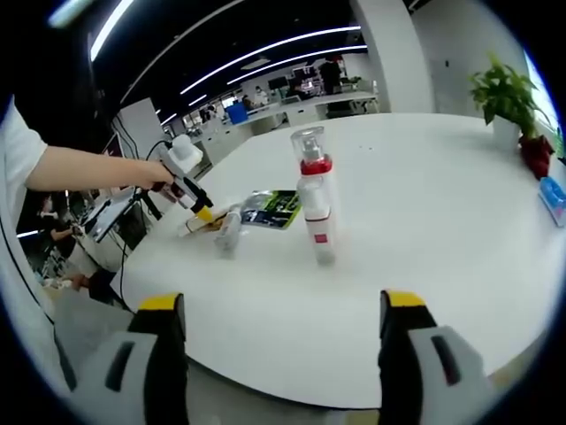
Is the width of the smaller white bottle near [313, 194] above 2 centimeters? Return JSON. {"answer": true}
